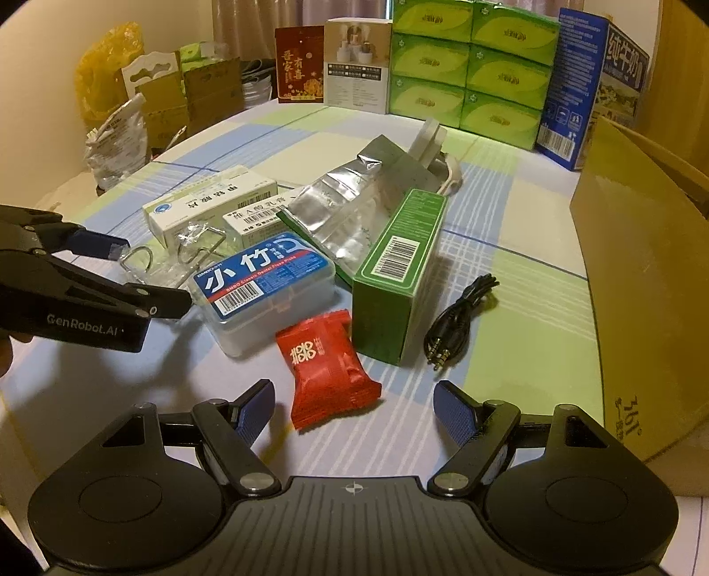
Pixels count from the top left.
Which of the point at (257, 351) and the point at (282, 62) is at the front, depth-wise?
the point at (257, 351)

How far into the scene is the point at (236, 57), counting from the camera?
approx. 103.2 cm

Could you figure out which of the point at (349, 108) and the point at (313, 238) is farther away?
the point at (349, 108)

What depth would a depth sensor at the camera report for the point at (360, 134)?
approx. 45.0 cm

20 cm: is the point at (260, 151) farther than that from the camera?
yes

